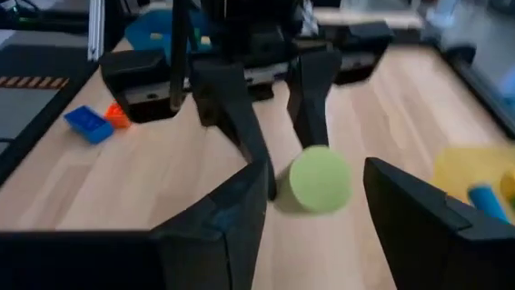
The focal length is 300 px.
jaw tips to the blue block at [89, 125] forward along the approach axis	11.3 in
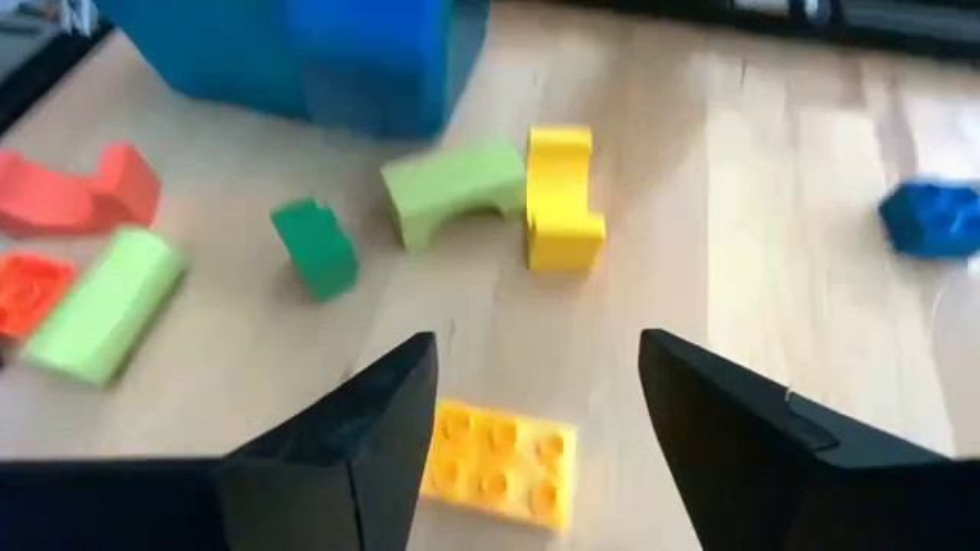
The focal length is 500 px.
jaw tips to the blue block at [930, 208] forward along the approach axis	4.9 in
